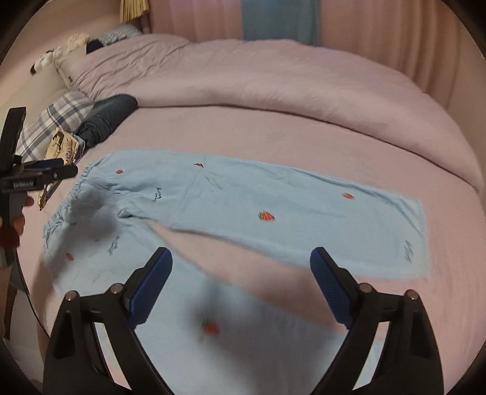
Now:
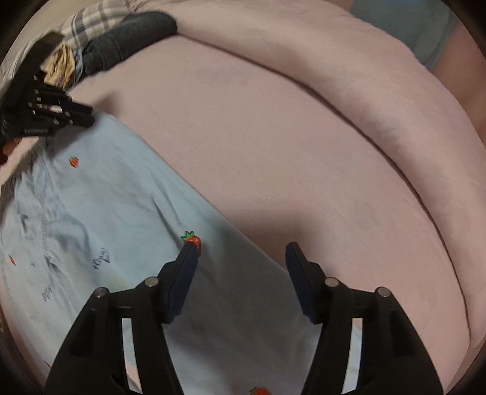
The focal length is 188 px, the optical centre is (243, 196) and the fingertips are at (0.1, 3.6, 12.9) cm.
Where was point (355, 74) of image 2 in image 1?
[245, 83]
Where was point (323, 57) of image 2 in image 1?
[226, 84]
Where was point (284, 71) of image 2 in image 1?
[211, 102]
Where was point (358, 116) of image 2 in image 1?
[255, 102]
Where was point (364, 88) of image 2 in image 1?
[251, 87]
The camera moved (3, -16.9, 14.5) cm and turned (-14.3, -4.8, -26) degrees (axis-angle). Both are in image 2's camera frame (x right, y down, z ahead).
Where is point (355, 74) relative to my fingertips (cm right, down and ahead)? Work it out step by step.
Match in image 1: (245, 83)
Lens distortion: too large to triangulate
Depth by eye ≈ 17.6 cm
Right of the camera ≈ 14.9 cm
Down from the camera ≈ -16.3 cm
From the fingertips = (right, down, depth) - fingertips = (14.9, -16.3, 17.6) - (0.1, 3.6, 12.9) = (14.8, -19.9, 4.7) cm
Between the fingers? no
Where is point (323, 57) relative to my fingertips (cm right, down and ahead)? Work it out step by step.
Match in image 1: (226, 84)
Lens distortion: too large to triangulate
Depth by eye ≈ 18.8 cm
Right of the camera ≈ 11.0 cm
Down from the camera ≈ -19.2 cm
From the fingertips = (right, down, depth) - fingertips = (11.0, -19.2, 18.8) - (0.1, 3.6, 12.9) = (10.9, -22.8, 5.9) cm
Between the fingers? no
